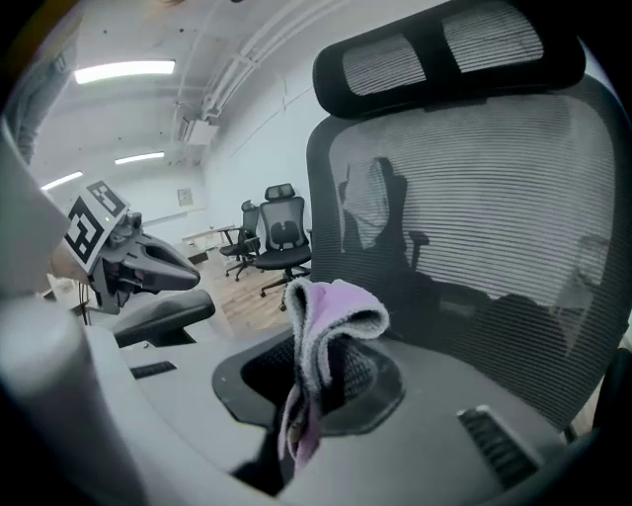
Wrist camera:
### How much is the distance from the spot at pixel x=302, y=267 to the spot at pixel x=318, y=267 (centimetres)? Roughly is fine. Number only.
162

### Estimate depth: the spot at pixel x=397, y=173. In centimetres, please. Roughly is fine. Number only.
16

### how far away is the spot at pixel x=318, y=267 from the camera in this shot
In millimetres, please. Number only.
258

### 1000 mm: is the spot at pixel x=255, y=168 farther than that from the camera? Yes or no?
Yes

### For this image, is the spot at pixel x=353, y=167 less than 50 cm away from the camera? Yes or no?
Yes

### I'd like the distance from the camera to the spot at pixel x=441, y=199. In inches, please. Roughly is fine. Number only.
5

